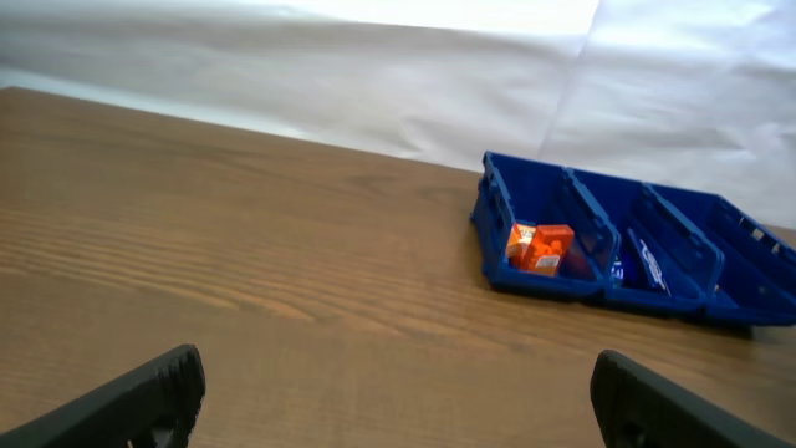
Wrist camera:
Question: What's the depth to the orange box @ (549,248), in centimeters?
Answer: 37.9

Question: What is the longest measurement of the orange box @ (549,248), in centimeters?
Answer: 5.0

